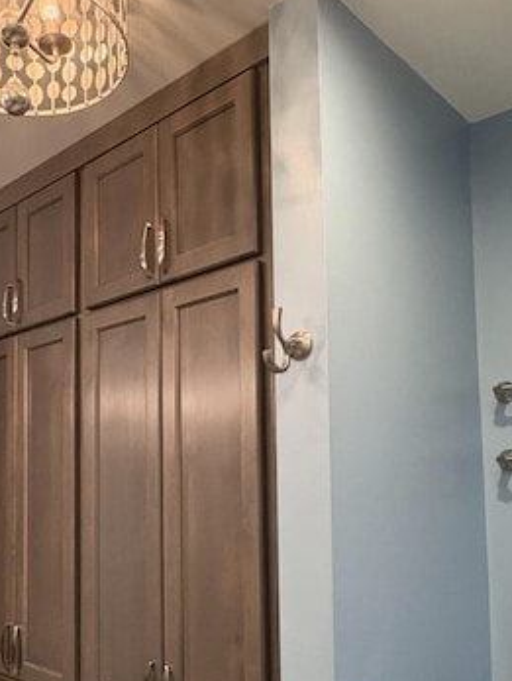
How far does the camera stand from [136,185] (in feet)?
5.93

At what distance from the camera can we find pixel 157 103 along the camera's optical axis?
1786 mm

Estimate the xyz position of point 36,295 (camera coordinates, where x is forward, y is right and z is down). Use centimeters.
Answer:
(205, -68, -12)

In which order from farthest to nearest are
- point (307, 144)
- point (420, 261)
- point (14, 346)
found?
1. point (14, 346)
2. point (420, 261)
3. point (307, 144)

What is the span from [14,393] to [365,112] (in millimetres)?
1277

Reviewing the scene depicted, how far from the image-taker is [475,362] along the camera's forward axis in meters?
1.89

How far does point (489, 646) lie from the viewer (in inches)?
68.2

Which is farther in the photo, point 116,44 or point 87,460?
point 87,460

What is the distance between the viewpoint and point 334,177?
55.7 inches

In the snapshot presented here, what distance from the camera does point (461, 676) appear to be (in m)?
1.60

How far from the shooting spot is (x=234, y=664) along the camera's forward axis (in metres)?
1.36

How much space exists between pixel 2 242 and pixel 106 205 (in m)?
0.56

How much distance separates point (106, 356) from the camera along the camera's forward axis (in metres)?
1.79

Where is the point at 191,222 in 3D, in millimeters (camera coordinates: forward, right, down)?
(1651, -163, -261)

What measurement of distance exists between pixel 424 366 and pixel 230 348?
0.47 metres

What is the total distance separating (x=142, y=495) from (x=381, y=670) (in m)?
0.69

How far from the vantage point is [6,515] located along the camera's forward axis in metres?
1.99

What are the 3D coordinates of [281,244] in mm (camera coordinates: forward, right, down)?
(1424, 43, -180)

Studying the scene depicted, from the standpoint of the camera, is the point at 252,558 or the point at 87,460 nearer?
the point at 252,558

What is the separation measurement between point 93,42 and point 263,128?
45cm

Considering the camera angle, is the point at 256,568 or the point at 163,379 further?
the point at 163,379

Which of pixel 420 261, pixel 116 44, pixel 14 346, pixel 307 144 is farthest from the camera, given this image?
pixel 14 346

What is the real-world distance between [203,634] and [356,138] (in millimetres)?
1121
